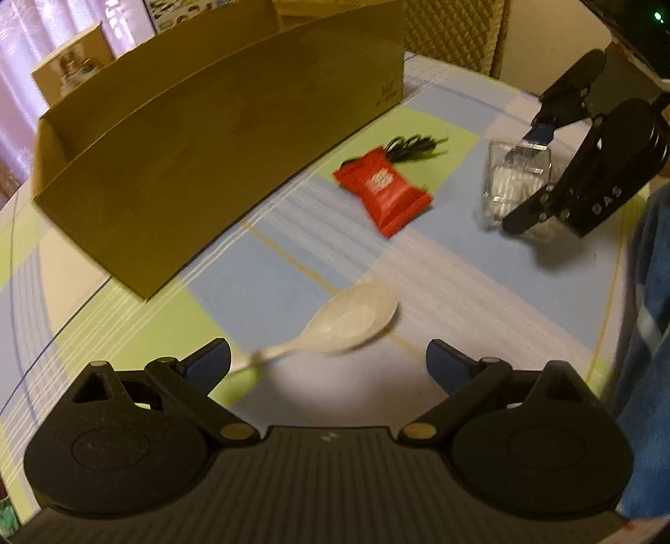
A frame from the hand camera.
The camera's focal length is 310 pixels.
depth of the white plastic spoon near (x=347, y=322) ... 7.4 inches
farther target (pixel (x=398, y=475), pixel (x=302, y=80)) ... pixel (x=302, y=80)
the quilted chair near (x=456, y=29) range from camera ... 23.5 inches
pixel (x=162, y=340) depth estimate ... 7.8 inches
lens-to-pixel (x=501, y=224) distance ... 8.1 inches
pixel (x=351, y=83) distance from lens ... 9.5 inches
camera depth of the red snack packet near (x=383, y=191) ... 8.7 inches
